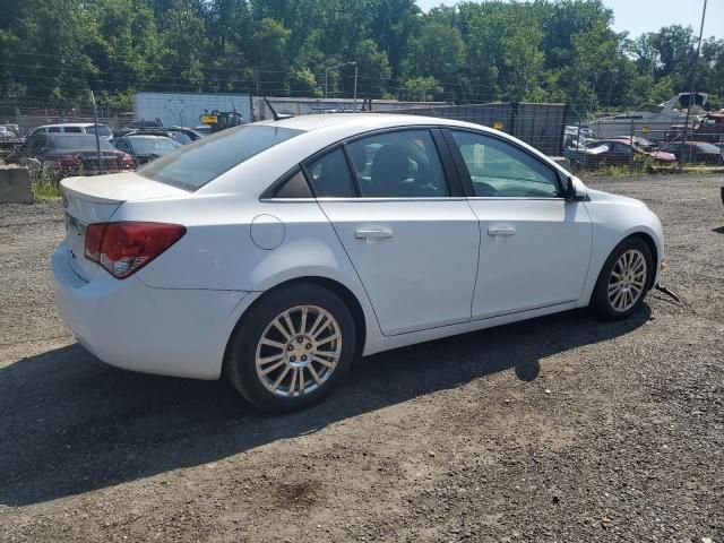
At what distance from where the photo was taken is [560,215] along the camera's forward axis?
4414mm

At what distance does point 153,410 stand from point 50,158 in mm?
11199

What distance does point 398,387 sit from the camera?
386 cm

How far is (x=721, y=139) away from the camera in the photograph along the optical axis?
25484 mm

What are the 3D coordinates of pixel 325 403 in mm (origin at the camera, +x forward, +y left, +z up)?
(3619, 215, -770)

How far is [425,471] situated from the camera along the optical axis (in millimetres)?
2971

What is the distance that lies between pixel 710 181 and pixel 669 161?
14.0ft

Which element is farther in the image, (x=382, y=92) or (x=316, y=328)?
(x=382, y=92)

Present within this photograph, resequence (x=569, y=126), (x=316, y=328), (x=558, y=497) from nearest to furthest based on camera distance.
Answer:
(x=558, y=497), (x=316, y=328), (x=569, y=126)

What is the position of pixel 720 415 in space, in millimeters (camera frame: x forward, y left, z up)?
(3543, -2047, -825)

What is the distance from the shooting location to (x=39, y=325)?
15.7ft

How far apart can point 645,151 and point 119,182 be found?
2410 centimetres

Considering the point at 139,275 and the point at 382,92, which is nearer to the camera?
the point at 139,275

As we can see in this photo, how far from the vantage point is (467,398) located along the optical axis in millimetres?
3711

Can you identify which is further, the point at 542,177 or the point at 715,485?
the point at 542,177

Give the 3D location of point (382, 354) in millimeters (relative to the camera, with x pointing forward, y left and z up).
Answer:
(4414, -149, -592)

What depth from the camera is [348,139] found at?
371 centimetres

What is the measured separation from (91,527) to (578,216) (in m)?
3.64

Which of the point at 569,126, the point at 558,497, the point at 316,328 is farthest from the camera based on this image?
the point at 569,126

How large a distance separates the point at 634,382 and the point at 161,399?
2924mm

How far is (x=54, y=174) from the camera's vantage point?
12477 mm

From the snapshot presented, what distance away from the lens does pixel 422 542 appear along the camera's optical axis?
249 centimetres

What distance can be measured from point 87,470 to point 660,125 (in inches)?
1433
